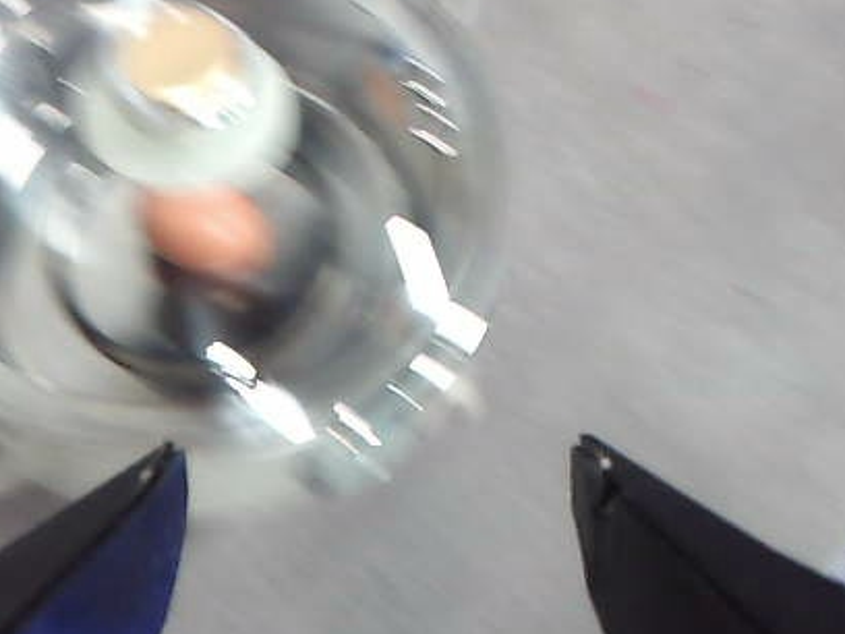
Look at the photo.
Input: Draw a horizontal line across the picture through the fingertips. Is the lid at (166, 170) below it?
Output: No
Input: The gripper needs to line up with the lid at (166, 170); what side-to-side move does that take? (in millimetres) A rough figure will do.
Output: Left 70 mm
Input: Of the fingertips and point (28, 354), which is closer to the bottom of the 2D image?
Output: The fingertips
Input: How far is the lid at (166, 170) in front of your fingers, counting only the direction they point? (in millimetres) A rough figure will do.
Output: Approximately 190 mm
